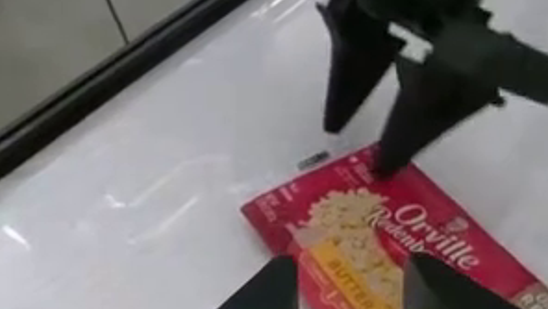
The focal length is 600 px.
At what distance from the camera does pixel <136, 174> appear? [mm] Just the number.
400
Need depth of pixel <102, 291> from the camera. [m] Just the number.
0.334
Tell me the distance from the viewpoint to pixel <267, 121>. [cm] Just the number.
42.4
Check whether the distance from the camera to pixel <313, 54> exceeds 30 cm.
yes
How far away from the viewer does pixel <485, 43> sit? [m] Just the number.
0.247
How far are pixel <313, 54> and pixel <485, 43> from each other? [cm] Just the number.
23.7
